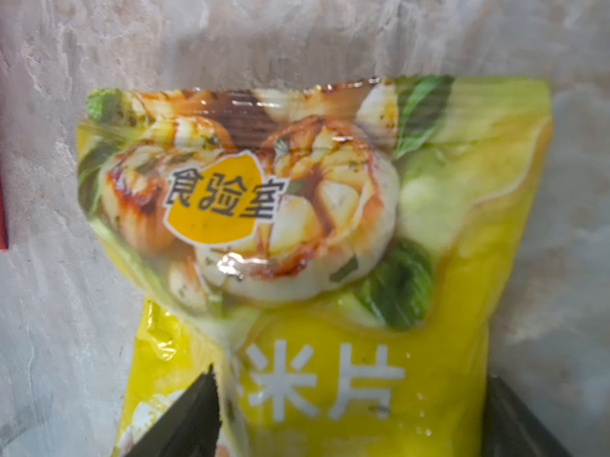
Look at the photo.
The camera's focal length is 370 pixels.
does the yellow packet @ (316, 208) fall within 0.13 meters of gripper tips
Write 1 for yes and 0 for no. 1
